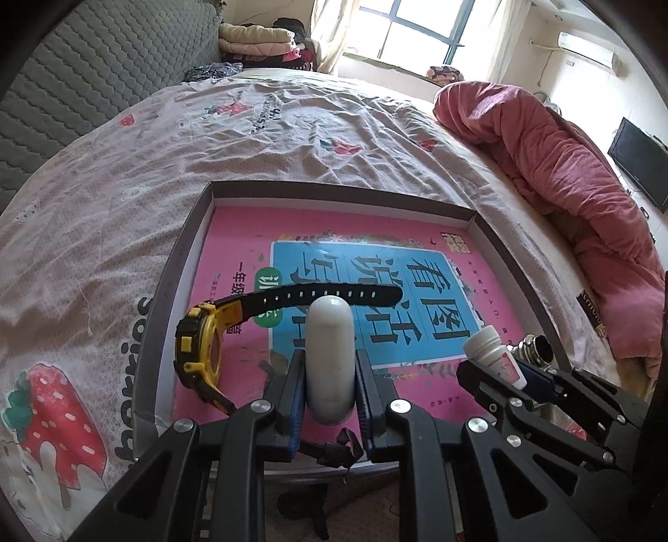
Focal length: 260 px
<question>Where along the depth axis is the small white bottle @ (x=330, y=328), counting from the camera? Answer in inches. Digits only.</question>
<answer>4.0</answer>
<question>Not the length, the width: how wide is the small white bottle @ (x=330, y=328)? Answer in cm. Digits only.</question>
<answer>2.0</answer>
